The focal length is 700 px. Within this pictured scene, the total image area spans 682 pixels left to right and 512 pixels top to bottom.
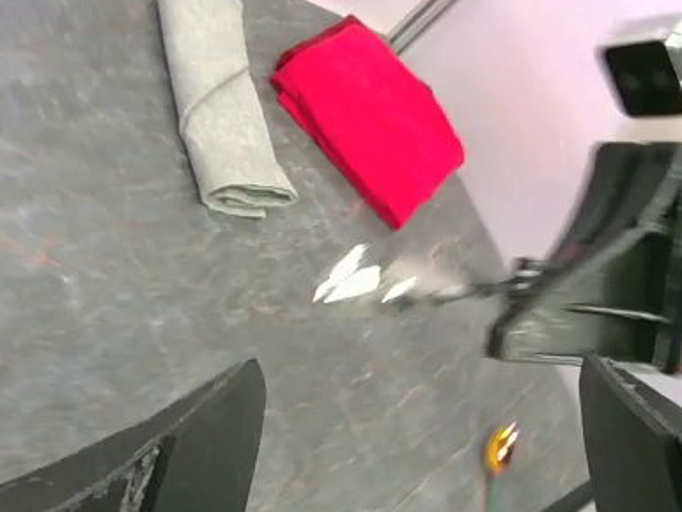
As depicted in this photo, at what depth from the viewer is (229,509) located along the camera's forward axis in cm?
12.7

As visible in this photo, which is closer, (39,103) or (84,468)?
(84,468)

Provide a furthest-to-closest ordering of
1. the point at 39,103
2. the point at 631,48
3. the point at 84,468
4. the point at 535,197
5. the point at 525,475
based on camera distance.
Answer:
the point at 535,197 → the point at 525,475 → the point at 39,103 → the point at 631,48 → the point at 84,468

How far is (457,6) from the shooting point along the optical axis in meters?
1.044

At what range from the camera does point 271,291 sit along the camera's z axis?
596 millimetres

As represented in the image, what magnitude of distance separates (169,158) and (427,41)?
1.992 feet

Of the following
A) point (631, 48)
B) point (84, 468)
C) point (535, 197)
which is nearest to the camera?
point (84, 468)

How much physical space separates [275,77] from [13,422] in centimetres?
47.4

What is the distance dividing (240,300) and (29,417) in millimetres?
191

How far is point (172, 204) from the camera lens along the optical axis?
0.572 meters

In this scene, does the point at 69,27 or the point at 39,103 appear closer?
the point at 39,103

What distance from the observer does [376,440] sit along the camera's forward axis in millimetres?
580

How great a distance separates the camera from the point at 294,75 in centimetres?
76.4

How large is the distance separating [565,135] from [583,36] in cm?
13.3

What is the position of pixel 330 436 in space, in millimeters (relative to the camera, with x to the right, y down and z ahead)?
(-8, 143, 549)

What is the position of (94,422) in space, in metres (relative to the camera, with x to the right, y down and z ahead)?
(-0.146, 0.100, 0.430)

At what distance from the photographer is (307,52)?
0.799 metres

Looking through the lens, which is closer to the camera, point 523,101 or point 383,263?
point 383,263

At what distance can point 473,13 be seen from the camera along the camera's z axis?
1.025 m

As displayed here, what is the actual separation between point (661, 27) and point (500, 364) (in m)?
0.536

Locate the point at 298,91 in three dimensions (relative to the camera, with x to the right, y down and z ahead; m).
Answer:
(-0.043, -0.174, 0.757)

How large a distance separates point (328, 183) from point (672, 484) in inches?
26.16

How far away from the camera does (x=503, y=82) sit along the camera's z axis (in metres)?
0.987
